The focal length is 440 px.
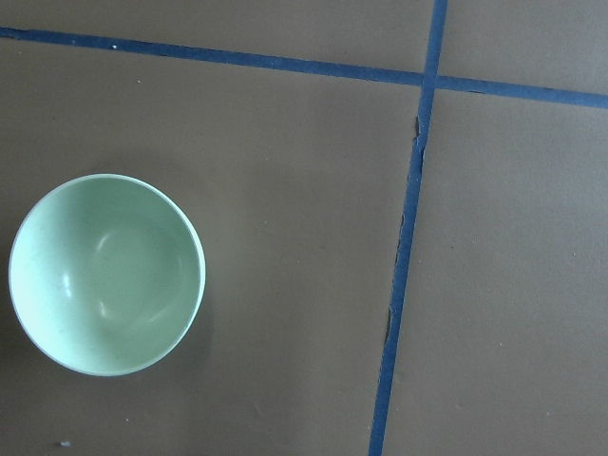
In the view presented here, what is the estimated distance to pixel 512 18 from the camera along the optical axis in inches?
13.03

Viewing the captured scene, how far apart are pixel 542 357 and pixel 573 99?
0.195 m

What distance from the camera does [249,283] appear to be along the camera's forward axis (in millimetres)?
343

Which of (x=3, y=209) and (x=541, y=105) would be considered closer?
(x=541, y=105)

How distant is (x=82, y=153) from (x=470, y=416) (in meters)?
0.365

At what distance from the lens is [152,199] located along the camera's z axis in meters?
0.312

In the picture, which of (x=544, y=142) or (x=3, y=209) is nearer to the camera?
(x=544, y=142)

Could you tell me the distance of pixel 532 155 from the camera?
0.330m

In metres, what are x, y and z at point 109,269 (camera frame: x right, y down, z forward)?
(-0.150, 0.033, 0.337)

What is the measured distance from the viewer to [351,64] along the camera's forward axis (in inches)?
13.33

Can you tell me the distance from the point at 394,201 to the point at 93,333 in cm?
24.6

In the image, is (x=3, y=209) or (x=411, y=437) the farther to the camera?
(x=3, y=209)

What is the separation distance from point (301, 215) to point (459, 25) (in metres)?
0.188

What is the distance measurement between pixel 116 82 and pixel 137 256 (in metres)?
0.141

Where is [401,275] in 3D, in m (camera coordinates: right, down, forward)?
(0.073, 0.038, 0.335)

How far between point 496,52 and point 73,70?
33.1 cm

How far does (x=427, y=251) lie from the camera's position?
1.096 ft

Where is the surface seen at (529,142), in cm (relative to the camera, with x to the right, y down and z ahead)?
(16.9, -6.4, 33.0)

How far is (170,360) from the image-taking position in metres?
0.347

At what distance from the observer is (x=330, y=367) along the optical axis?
0.338 meters

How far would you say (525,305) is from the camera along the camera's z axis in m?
0.329
